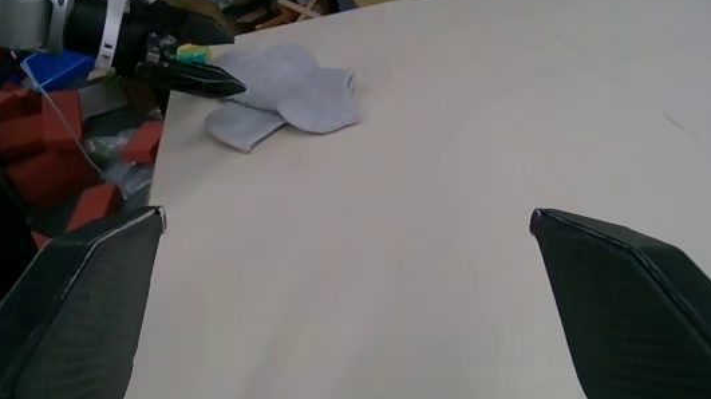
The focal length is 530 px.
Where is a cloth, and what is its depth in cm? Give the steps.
Position in the image: (303, 94)
Opposite edges: (225, 103), (353, 88)
Size in the image = √((353 - 225)² + (103 - 88)²) = 129 px
Physical size ≈ 12.2 cm
Distance = focal length · physical size / size in the image = 530 · 12.2 / 129 = 50.1 cm
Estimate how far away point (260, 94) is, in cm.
48.6
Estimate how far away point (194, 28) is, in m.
0.48
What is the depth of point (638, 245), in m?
0.07
